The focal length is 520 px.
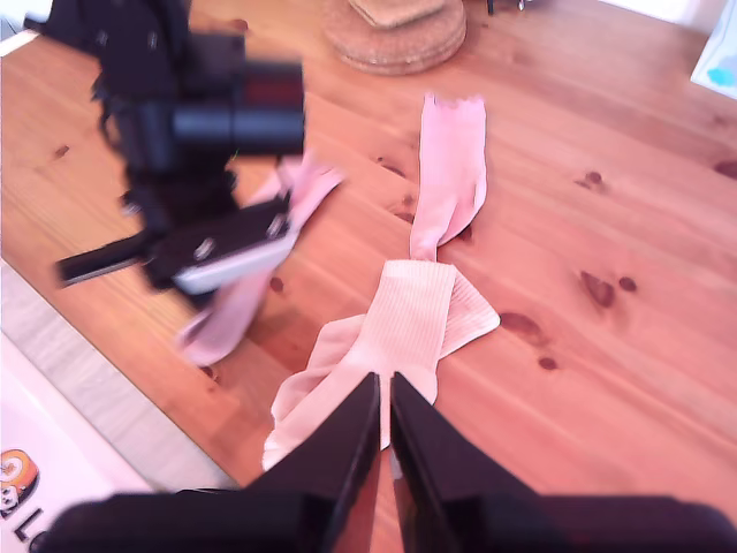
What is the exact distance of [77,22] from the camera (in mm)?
248

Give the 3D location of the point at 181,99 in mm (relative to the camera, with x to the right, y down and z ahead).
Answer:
(-105, -97, 282)

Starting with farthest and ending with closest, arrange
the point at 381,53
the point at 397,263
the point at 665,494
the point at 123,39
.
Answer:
the point at 381,53
the point at 397,263
the point at 665,494
the point at 123,39

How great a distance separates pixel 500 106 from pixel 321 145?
0.210 metres

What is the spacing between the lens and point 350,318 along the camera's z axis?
445 mm

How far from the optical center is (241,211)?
0.317 metres

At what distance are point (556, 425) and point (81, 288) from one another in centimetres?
43.7

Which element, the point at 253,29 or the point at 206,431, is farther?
the point at 253,29

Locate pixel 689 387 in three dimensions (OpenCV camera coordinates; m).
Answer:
(0.241, 0.083, 0.403)

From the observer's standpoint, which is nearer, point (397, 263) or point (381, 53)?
point (397, 263)

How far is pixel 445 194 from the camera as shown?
0.516 metres

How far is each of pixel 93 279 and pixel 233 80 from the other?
30.4 centimetres

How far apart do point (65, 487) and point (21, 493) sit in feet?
0.102

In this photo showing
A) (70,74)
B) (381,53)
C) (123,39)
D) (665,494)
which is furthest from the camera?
(70,74)

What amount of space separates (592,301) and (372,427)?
15.48 inches

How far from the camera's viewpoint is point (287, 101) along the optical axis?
30.0cm

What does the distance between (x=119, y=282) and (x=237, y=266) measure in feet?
0.823

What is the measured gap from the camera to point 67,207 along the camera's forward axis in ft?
1.816

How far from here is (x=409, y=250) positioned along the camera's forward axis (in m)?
0.494

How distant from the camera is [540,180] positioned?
0.533 meters

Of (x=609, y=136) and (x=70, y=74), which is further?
(x=70, y=74)

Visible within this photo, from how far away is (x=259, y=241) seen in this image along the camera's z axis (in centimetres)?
30.5

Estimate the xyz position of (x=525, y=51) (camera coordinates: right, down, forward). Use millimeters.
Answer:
(187, -286, 657)
